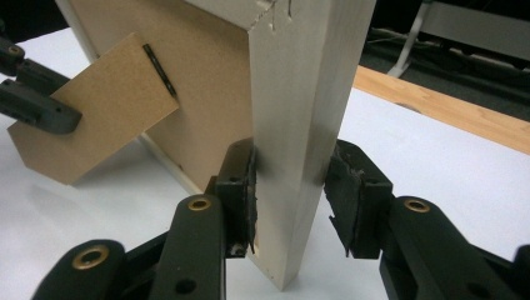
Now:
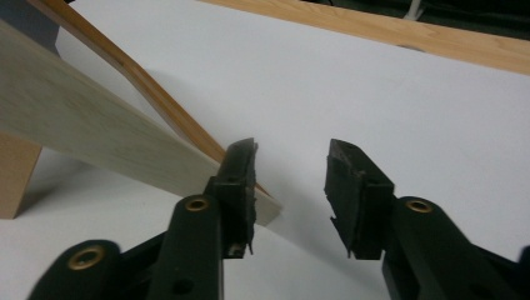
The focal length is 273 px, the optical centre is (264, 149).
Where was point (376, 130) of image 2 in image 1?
hidden
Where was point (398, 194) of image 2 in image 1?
hidden
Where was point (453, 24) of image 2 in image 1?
[434, 80]
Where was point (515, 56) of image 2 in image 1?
[494, 127]
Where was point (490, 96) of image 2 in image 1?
[476, 161]
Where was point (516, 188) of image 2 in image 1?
[499, 245]
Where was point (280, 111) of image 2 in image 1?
hidden
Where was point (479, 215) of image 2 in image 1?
hidden
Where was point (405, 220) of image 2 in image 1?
on the gripper
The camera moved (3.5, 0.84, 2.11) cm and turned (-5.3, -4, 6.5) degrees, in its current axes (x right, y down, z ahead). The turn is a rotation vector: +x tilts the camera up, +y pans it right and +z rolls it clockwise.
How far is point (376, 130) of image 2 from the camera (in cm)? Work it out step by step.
In image 1: hidden, so can't triangulate
Depth ≈ 23.2 cm
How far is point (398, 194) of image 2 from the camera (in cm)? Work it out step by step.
In image 1: hidden, so can't triangulate
Depth ≈ 19.4 cm
